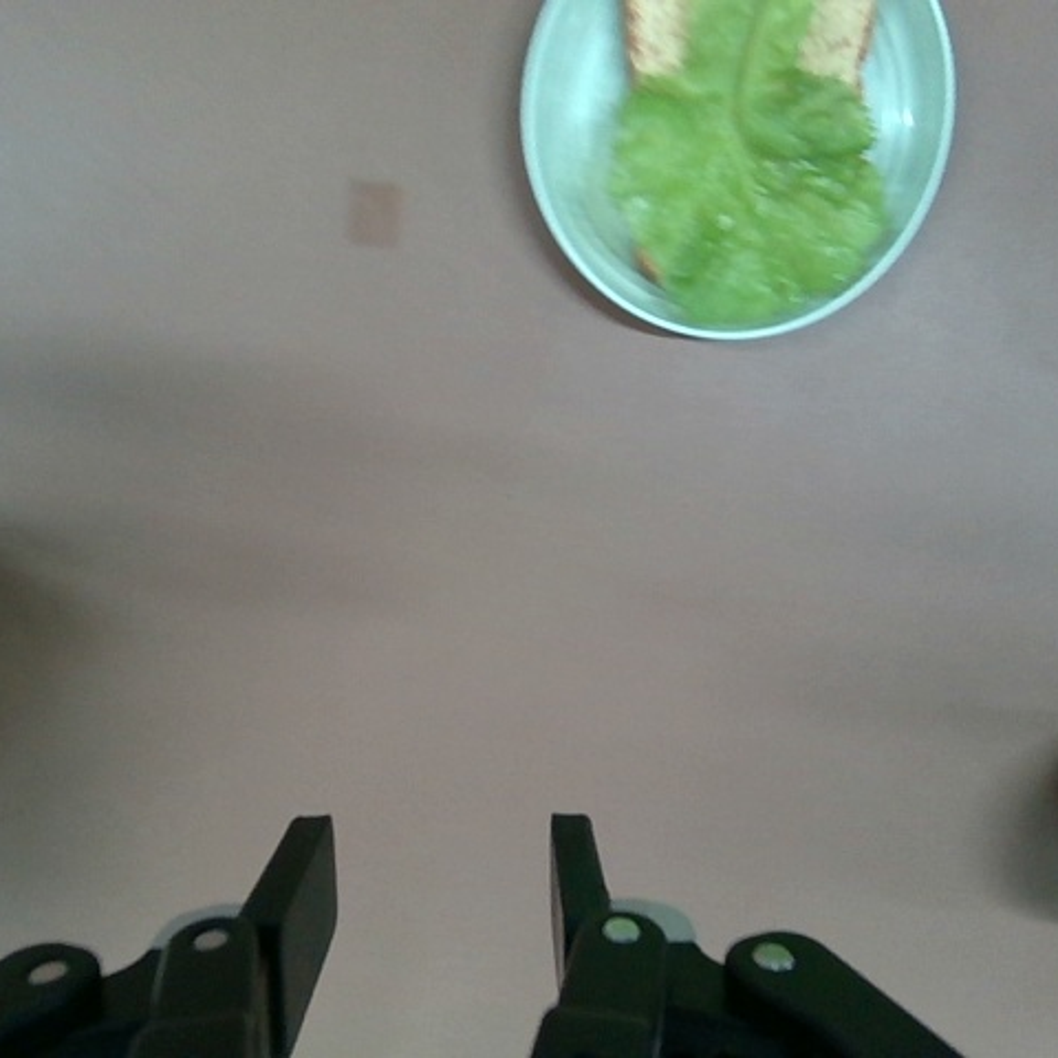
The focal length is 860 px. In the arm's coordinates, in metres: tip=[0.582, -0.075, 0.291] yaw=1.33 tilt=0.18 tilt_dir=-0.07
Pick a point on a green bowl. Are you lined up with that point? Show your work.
Green bowl: at (574, 71)
Spot straight below the gripper: (457, 507)
Error right in the picture: about 0.060 m
Error up in the picture: about 0.207 m
Picture right, in the arm's axes = (cos(yaw), sin(yaw)) = (cos(1.33), sin(1.33)) = (0.238, 0.971)
Picture up, in the arm's axes = (-sin(yaw), cos(yaw)) = (-0.971, 0.238)
Move = error right * picture right + error up * picture up = 0.060 * (0.238, 0.971) + 0.207 * (-0.971, 0.238) = (-0.187, 0.108) m
Target = tip + move = (0.582, -0.075) + (-0.187, 0.108) = (0.395, 0.033) m
Distance to move = sqrt((-0.187)^2 + 0.108^2) = 0.216 m
Lined up (within 0.02 m)? 0.216 >= 0.02, so no
